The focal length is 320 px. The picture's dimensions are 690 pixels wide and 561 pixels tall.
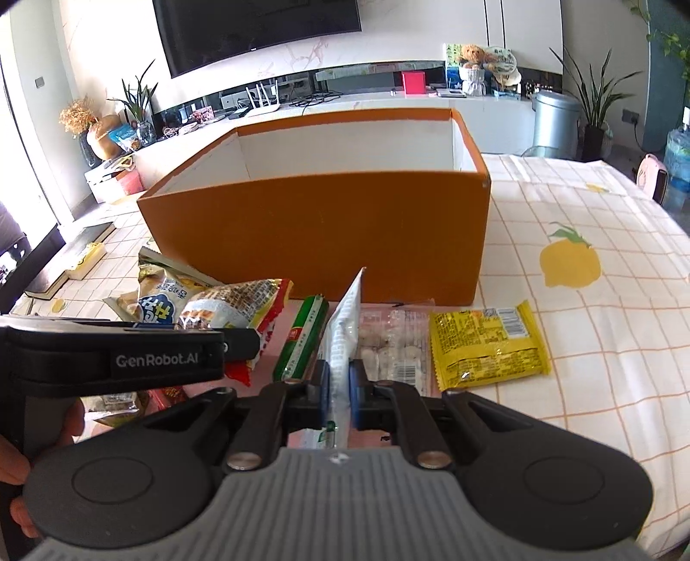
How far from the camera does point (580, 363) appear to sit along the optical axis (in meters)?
0.19

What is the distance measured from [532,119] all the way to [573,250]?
1.52 m

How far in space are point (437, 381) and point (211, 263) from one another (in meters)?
0.21

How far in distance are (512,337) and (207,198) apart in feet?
0.82

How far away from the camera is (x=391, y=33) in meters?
1.31

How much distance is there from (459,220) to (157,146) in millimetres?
2123

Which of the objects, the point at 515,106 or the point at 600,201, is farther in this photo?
the point at 515,106

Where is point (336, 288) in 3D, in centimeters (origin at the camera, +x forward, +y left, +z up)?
(26.6, 0.5, 0.2)

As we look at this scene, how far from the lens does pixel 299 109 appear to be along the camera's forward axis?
4.895ft

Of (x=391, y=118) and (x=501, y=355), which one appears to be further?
(x=391, y=118)

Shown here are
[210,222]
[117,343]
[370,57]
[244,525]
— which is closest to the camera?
[244,525]

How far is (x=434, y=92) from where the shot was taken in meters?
1.43

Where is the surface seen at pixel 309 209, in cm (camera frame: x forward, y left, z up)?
(21.7, 2.3, 5.6)

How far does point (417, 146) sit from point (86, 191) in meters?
2.90

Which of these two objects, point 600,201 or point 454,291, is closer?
point 454,291

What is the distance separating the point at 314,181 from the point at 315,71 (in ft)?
5.94

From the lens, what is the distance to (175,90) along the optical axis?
5.334ft

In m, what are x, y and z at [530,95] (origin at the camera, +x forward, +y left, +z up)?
(1.302, -1.023, 1.066)

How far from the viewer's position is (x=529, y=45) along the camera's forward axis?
117.1 cm

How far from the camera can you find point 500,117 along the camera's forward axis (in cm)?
134.2

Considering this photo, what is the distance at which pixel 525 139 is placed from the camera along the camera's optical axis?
1.38 metres

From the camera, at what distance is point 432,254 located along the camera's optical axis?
22.3cm

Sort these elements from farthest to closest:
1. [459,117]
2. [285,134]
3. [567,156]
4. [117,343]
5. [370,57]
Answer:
[370,57] > [567,156] > [285,134] > [459,117] > [117,343]
